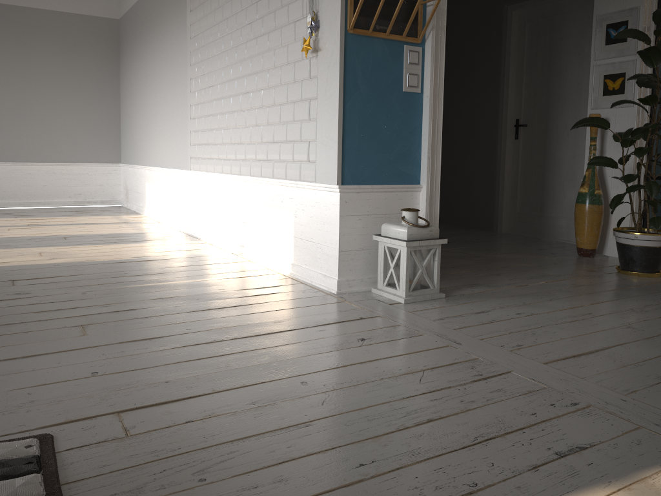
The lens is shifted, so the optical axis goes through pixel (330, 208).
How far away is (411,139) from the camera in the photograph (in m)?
3.32

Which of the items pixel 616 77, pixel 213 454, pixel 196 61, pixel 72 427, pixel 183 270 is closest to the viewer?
pixel 213 454

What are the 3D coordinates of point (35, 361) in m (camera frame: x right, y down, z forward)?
(-1.05, 0.55, 2.04)

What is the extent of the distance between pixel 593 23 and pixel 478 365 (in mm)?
3678

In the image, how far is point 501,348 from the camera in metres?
2.27

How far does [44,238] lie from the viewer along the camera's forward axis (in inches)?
193

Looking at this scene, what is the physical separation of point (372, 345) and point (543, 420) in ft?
2.55

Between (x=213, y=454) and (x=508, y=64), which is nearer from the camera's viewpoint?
(x=213, y=454)

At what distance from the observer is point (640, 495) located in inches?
50.7

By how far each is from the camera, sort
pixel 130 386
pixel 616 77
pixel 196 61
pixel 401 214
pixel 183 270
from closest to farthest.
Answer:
pixel 130 386
pixel 401 214
pixel 183 270
pixel 616 77
pixel 196 61

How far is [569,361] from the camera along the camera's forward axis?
2151mm

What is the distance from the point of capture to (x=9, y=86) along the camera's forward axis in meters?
7.44

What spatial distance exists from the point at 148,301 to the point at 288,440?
1606 mm

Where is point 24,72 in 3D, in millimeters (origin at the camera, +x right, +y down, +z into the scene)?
(-4022, -1793, 7516)

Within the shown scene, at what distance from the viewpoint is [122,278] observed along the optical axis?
342 centimetres

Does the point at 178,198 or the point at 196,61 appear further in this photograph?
the point at 178,198

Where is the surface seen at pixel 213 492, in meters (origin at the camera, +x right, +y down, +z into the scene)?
(-0.26, 0.63, 1.27)

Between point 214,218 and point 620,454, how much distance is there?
3.83 metres

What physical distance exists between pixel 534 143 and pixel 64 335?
4690mm

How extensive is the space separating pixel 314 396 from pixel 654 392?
3.64ft

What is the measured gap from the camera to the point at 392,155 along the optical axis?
3254 mm

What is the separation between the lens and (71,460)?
1386 millimetres

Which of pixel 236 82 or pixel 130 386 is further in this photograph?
pixel 236 82
